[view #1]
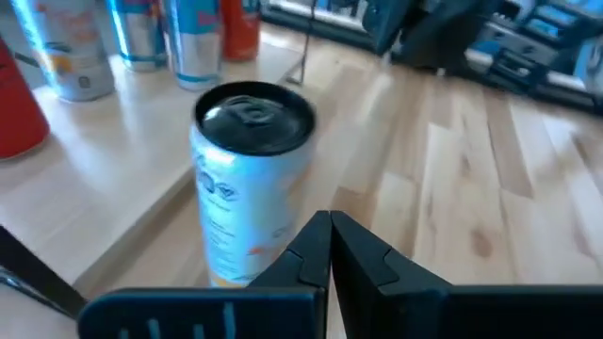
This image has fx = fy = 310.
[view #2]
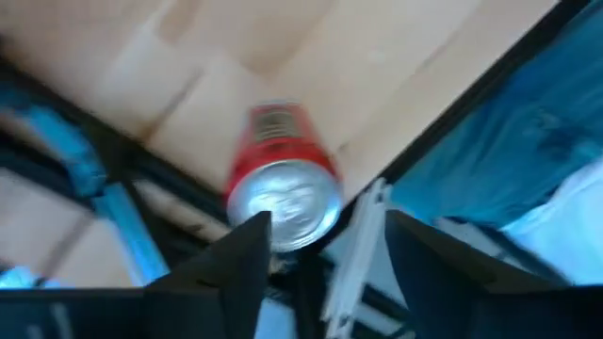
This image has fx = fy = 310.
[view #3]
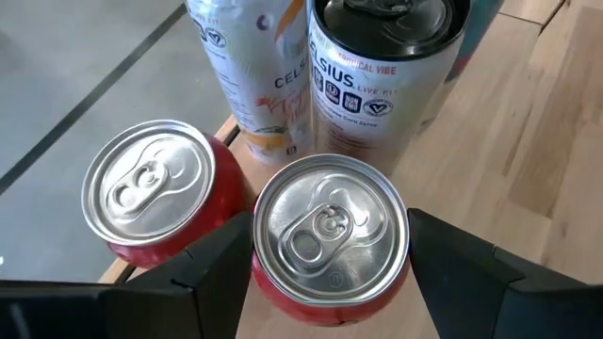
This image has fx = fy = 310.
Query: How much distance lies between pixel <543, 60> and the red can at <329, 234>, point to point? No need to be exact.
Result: 36 cm.
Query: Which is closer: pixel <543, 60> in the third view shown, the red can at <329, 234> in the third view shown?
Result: The red can at <329, 234> in the third view shown.
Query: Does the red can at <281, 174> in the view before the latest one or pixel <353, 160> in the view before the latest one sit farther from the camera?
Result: Pixel <353, 160> in the view before the latest one.
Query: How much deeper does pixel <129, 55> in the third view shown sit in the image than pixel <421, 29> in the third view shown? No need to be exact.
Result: 135 cm.
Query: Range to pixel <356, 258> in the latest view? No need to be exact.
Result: 10 cm.
